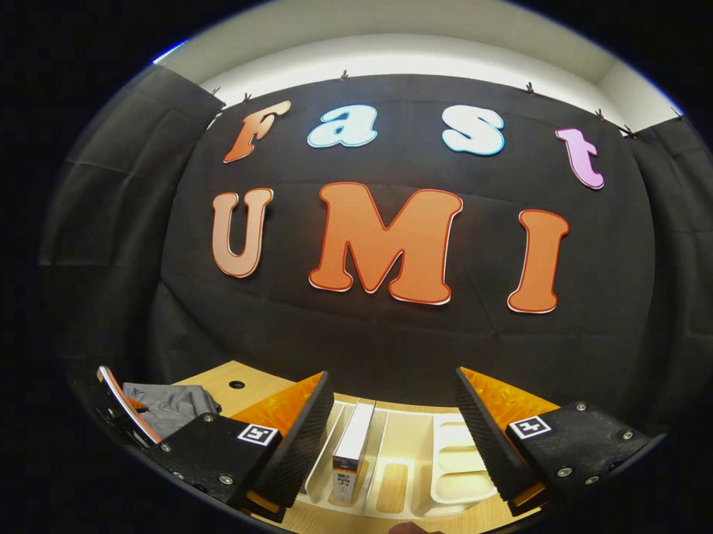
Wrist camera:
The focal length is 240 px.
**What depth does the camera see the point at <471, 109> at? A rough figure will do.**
That's 49 centimetres.

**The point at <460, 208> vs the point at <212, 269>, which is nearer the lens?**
Going with the point at <460, 208>.

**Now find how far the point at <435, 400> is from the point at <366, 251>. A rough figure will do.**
approx 52 centimetres

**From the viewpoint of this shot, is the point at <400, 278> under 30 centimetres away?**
Nope

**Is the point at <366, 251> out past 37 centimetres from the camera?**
Yep

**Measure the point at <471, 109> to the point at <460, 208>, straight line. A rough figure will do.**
Estimated: 39 centimetres.

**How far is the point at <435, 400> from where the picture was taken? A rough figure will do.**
Somewhere near 55 centimetres.

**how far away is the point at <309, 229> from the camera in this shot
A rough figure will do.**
The camera is 60 centimetres from the point at <309, 229>.

